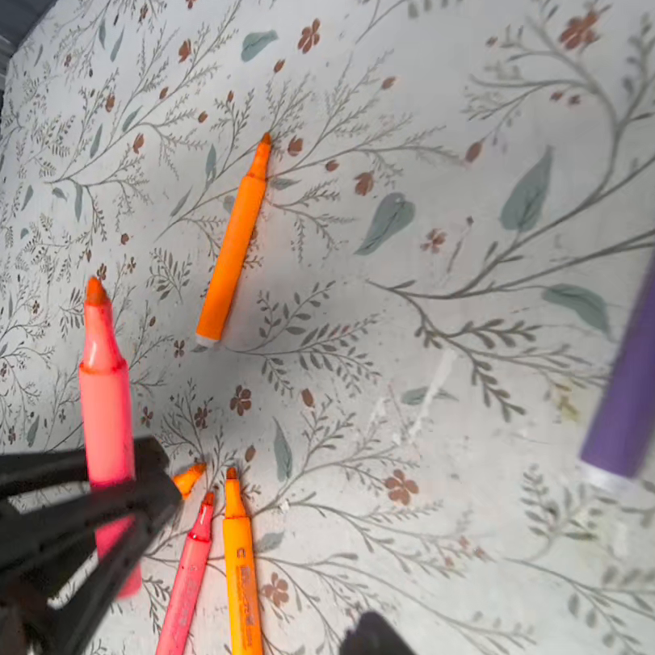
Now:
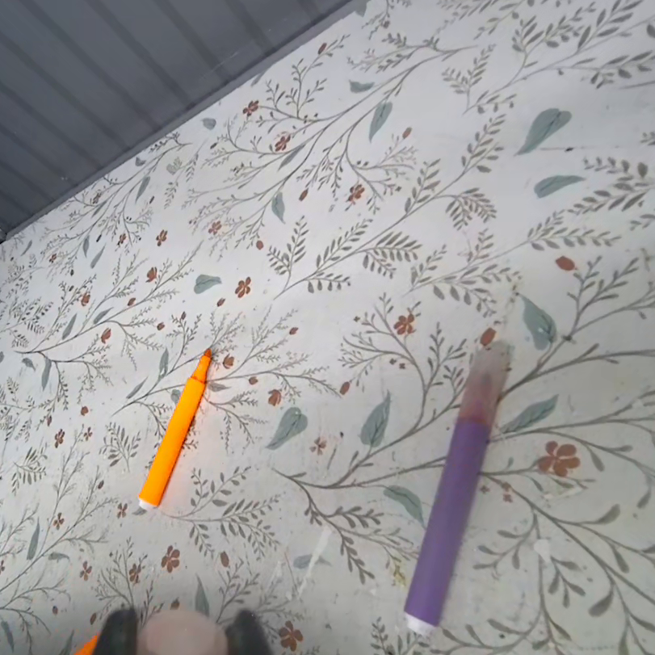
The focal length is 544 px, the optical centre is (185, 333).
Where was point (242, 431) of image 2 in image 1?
[321, 236]
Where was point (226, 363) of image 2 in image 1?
[292, 148]
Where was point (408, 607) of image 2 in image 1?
[585, 452]
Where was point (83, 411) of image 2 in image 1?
[123, 239]
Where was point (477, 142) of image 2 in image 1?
out of view
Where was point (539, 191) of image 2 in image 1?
out of view
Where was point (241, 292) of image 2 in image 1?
[306, 45]
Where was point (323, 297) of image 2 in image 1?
[434, 20]
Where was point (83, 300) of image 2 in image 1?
[108, 104]
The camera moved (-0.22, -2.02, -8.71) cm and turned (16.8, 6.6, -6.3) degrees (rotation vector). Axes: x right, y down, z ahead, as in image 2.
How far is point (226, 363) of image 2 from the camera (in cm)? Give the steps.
Match in image 1: (292, 148)
Lens distortion: small, but non-square pixels can throw off triangulation
Depth ≈ 42.0 cm
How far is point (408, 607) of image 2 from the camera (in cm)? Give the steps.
Match in image 1: (585, 452)
Lens distortion: small, but non-square pixels can throw off triangulation
Depth ≈ 25.8 cm
